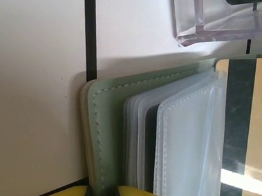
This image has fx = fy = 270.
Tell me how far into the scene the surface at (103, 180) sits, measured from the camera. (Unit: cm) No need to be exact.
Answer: Approximately 9 cm.
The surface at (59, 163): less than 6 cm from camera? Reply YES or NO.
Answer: NO.
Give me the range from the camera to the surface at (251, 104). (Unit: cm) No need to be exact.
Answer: Approximately 13 cm.
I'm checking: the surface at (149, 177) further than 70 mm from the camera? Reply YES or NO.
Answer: YES.
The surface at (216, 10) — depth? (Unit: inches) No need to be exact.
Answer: Approximately 5 in.
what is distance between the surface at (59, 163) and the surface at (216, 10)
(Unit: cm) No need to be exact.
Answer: Approximately 9 cm.
